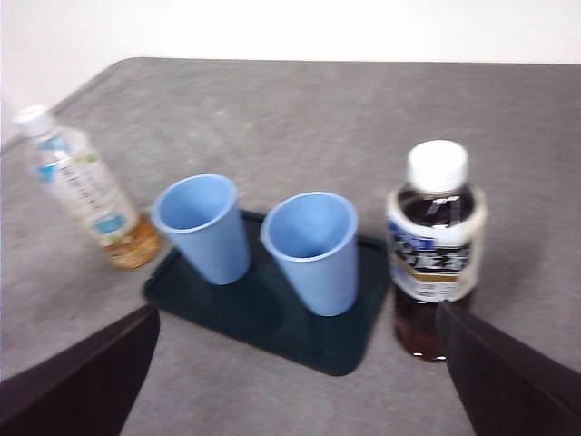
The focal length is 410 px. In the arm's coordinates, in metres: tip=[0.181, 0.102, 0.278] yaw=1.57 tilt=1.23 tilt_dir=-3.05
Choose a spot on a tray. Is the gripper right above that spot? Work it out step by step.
Tray: pixel (273, 318)
Where the gripper would land: below the picture
Offset right in the picture ≈ -0.086 m
Offset up in the picture ≈ 0.174 m
Picture right, in the arm's axes = (cos(yaw), sin(yaw)) = (cos(1.57), sin(1.57)) = (0.001, 1.000)
Picture up, in the arm's axes = (-sin(yaw), cos(yaw)) = (-1.000, 0.001)
Move = offset right × picture right + offset up × picture up = -0.086 × (0.001, 1.000) + 0.174 × (-1.000, 0.001) = (-0.174, -0.086) m
Goal = tip + move = (0.181, 0.102) + (-0.174, -0.086) = (0.007, 0.016) m
Distance to move = √((-0.174)² + (-0.086)²) = 0.194 m
Lined up (within 0.02 m)? 0.194 ≥ 0.02, so no
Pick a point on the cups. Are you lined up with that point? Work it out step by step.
Cups: pixel (201, 228)
Where the gripper would land: below the picture
Offset right in the picture ≈ -0.126 m
Offset up in the picture ≈ 0.206 m
Picture right, in the arm's axes = (cos(yaw), sin(yaw)) = (cos(1.57), sin(1.57)) = (0.001, 1.000)
Picture up, in the arm's axes = (-sin(yaw), cos(yaw)) = (-1.000, 0.001)
Move = offset right × picture right + offset up × picture up = -0.126 × (0.001, 1.000) + 0.206 × (-1.000, 0.001) = (-0.206, -0.126) m
Goal = tip + move = (0.181, 0.102) + (-0.206, -0.126) = (-0.025, -0.024) m
Distance to move = √((-0.206)² + (-0.126)²) = 0.241 m
Lined up (within 0.02 m)? 0.241 ≥ 0.02, so no
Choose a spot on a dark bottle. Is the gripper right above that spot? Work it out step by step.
Dark bottle: pixel (436, 250)
Where the gripper would land: below the picture
Offset right in the picture ≈ 0.064 m
Offset up in the picture ≈ 0.107 m
Picture right, in the arm's axes = (cos(yaw), sin(yaw)) = (cos(1.57), sin(1.57)) = (0.001, 1.000)
Picture up, in the arm's axes = (-sin(yaw), cos(yaw)) = (-1.000, 0.001)
Move = offset right × picture right + offset up × picture up = 0.064 × (0.001, 1.000) + 0.107 × (-1.000, 0.001) = (-0.107, 0.064) m
Goal = tip + move = (0.181, 0.102) + (-0.107, 0.064) = (0.074, 0.166) m
Distance to move = √((-0.107)² + 0.064²) = 0.125 m
Lined up (within 0.02 m)? 0.125 ≥ 0.02, so no
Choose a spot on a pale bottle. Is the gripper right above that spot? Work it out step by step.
Pale bottle: pixel (86, 194)
Where the gripper would land: below the picture
Offset right in the picture ≈ -0.251 m
Offset up in the picture ≈ 0.258 m
Picture right, in the arm's axes = (cos(yaw), sin(yaw)) = (cos(1.57), sin(1.57)) = (0.001, 1.000)
Picture up, in the arm's axes = (-sin(yaw), cos(yaw)) = (-1.000, 0.001)
Move = offset right × picture right + offset up × picture up = -0.251 × (0.001, 1.000) + 0.258 × (-1.000, 0.001) = (-0.258, -0.251) m
Goal = tip + move = (0.181, 0.102) + (-0.258, -0.251) = (-0.077, -0.149) m
Distance to move = √((-0.258)² + (-0.251)²) = 0.360 m
Lined up (within 0.02 m)? 0.360 ≥ 0.02, so no
